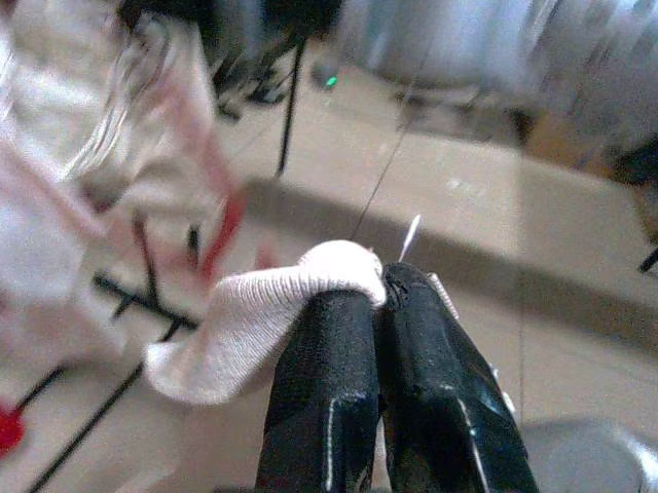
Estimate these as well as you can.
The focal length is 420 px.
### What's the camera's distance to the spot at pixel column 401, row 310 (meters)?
0.071 meters

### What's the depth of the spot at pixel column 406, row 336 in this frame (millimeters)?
66 millimeters

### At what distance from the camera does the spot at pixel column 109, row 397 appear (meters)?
0.837 meters

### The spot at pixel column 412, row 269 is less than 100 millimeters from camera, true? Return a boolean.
True

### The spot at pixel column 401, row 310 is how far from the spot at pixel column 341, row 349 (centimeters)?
1.4 centimeters

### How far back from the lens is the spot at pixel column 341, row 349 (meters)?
0.064 meters

